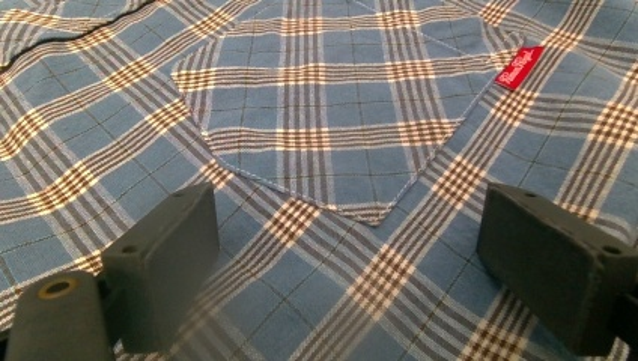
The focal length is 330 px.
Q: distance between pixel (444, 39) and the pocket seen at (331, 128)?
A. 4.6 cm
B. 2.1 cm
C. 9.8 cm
C
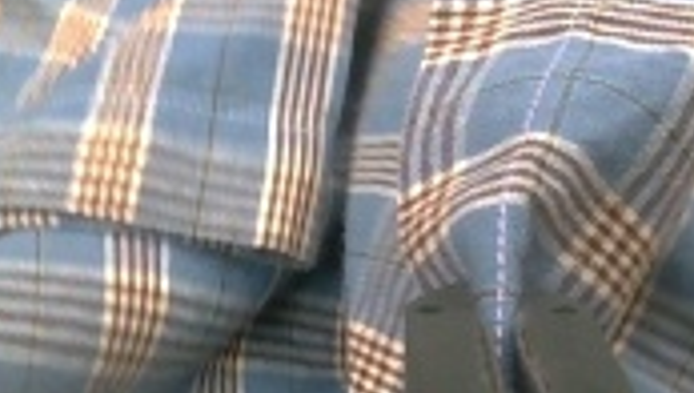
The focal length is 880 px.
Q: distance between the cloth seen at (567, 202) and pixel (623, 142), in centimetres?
1.2 cm
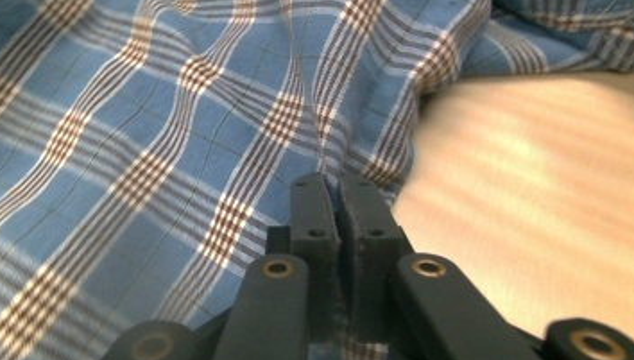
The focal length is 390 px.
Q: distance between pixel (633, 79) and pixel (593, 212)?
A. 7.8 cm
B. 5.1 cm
A
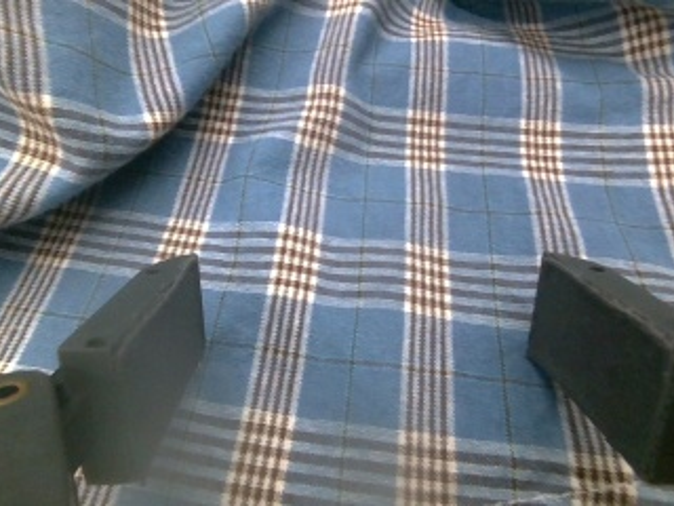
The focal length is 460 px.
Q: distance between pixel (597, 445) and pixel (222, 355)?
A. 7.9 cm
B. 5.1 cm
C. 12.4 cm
A
